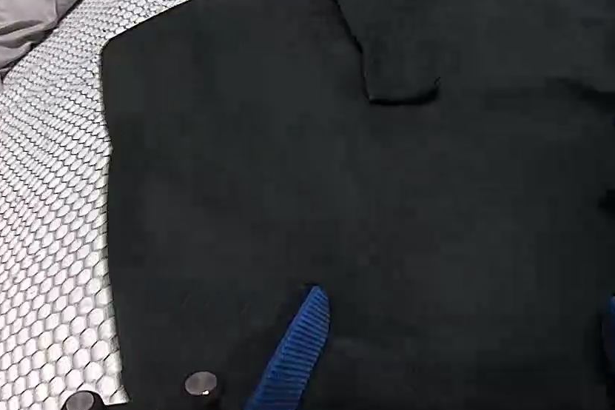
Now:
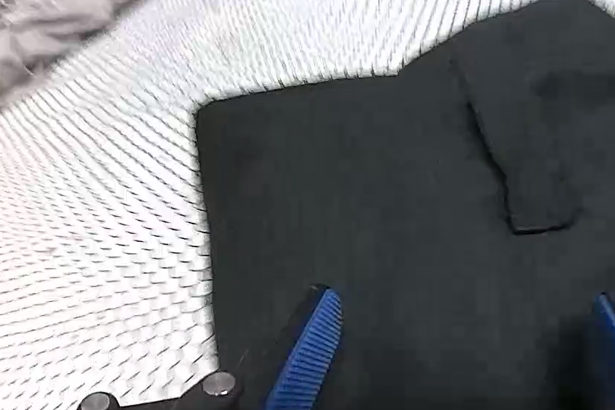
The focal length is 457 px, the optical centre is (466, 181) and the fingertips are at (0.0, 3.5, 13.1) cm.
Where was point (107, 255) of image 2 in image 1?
[45, 204]
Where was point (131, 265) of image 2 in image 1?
[63, 206]
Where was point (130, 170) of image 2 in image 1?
[66, 132]
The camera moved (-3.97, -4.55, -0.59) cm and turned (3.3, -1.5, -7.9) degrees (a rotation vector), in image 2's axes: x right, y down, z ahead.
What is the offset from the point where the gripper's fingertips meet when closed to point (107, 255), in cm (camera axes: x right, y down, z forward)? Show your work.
In image 1: (45, 204)
Lens distortion: too large to triangulate
Depth ~ 17.4 cm
Right of the camera ~ -18.0 cm
Down from the camera ~ 3.7 cm
Offset = (right, down, depth) - fingertips = (-18.0, 3.7, 17.4) - (0.0, 3.5, 13.1) = (-18.0, 0.2, 4.3) cm
Is that point where the fingertips would close? no
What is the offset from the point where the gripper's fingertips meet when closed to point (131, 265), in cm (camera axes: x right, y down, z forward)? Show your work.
In image 1: (63, 206)
Lens distortion: too large to triangulate
Depth ~ 17.3 cm
Right of the camera ~ -16.1 cm
Down from the camera ~ 4.0 cm
Offset = (right, down, depth) - fingertips = (-16.1, 4.0, 17.3) - (0.0, 3.5, 13.1) = (-16.1, 0.5, 4.2) cm
Is that point where the fingertips would close? no
